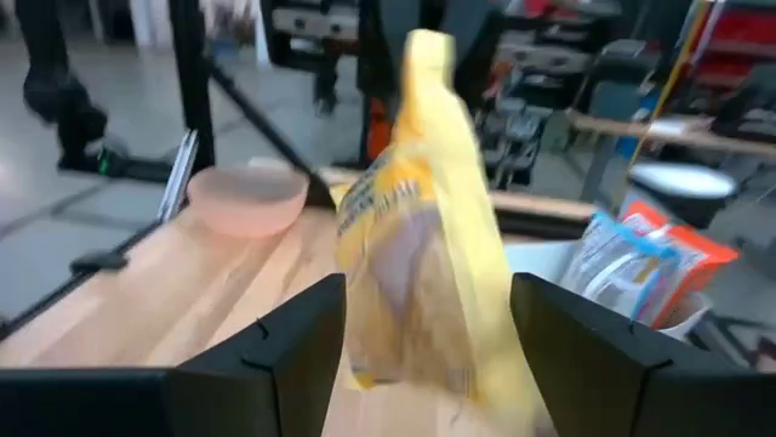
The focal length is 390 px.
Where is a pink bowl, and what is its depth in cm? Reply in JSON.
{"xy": [235, 193], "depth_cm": 63.0}
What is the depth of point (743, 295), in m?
2.06
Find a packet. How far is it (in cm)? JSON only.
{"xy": [429, 333], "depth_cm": 11.5}
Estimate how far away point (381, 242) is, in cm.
12.9
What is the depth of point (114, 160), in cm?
73.2
